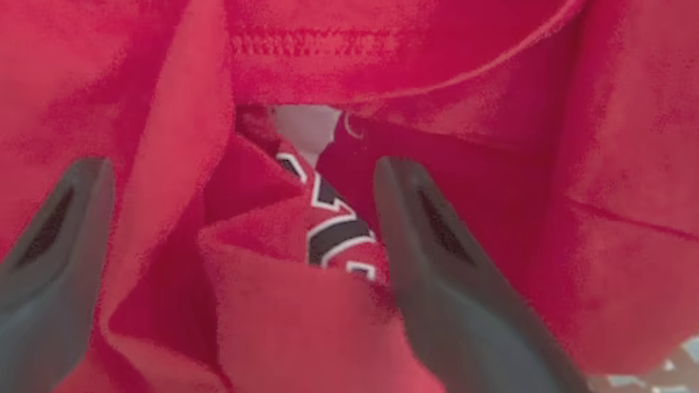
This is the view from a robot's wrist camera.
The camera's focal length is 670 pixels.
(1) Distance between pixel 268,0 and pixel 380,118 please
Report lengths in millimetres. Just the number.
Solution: 38
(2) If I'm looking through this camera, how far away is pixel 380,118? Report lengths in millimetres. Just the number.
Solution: 147
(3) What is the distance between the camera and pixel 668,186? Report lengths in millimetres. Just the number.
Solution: 126
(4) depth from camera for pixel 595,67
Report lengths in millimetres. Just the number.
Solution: 127
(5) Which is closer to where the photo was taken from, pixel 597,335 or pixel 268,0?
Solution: pixel 268,0
